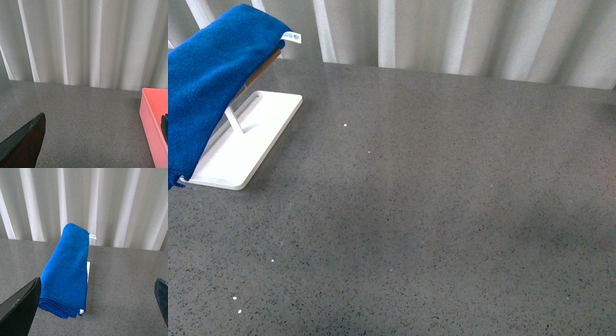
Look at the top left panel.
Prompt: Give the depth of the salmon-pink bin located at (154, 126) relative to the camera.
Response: 14.0 in.

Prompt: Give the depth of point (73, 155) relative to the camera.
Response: 15.1 in.

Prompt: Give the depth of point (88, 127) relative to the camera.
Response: 18.6 in.

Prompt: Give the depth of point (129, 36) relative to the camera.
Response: 22.9 in.

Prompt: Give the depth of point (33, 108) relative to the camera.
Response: 22.3 in.

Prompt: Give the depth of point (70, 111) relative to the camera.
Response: 21.6 in.

